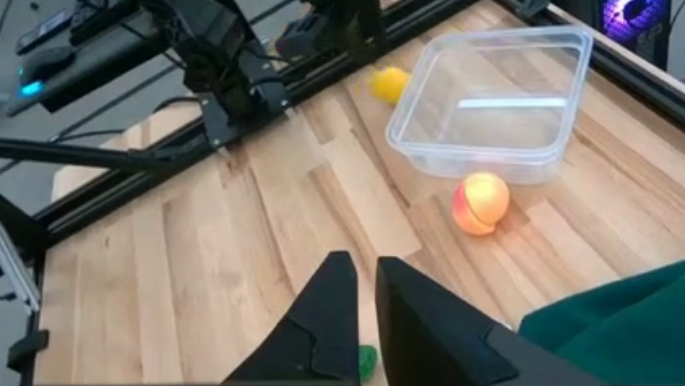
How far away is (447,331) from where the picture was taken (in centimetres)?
7.3

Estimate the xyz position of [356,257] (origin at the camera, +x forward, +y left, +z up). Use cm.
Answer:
(54.0, -1.3, -6.5)

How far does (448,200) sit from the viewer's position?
1.776 feet

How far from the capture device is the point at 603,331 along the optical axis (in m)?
0.37

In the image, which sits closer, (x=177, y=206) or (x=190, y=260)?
(x=190, y=260)

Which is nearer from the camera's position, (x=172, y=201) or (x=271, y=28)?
(x=172, y=201)

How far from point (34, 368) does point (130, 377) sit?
0.505 ft

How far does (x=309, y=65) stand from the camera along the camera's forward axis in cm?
75.9

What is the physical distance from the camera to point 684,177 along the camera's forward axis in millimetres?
467

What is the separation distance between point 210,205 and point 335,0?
31.0 cm

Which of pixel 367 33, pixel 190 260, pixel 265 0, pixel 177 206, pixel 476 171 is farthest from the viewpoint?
pixel 265 0

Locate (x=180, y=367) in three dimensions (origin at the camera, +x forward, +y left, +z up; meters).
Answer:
(0.530, 0.166, -0.179)

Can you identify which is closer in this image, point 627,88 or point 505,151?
point 505,151

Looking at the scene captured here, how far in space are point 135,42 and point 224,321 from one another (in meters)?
0.63

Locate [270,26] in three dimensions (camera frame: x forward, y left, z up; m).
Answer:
(2.556, 0.358, 0.819)

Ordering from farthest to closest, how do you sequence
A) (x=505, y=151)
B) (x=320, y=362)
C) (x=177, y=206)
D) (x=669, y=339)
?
1. (x=177, y=206)
2. (x=505, y=151)
3. (x=669, y=339)
4. (x=320, y=362)

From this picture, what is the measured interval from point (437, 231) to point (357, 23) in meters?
0.23

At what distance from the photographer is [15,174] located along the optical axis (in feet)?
7.74

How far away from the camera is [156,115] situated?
0.86 meters

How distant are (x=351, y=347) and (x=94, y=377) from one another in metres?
0.60

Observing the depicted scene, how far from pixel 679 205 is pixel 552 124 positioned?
14.3 cm

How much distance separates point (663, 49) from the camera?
1.18m

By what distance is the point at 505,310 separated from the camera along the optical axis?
1.479ft
